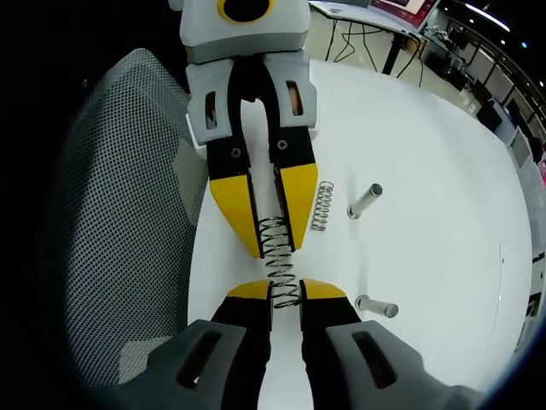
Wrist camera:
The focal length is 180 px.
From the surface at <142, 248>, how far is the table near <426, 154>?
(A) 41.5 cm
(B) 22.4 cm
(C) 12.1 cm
(A) 41.5 cm

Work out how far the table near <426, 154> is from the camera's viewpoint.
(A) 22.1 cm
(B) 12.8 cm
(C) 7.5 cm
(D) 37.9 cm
(A) 22.1 cm

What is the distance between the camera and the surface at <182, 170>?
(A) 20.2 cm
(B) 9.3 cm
(A) 20.2 cm

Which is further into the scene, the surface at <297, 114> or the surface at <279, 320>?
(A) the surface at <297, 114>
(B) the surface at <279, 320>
(B) the surface at <279, 320>

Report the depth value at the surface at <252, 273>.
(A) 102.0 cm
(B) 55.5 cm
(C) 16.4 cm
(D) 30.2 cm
(C) 16.4 cm

